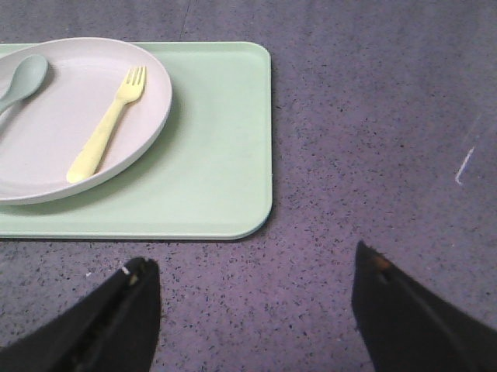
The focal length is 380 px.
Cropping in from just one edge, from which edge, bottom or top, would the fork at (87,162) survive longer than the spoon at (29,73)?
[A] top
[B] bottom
A
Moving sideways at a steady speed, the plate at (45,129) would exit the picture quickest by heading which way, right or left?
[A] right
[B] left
B
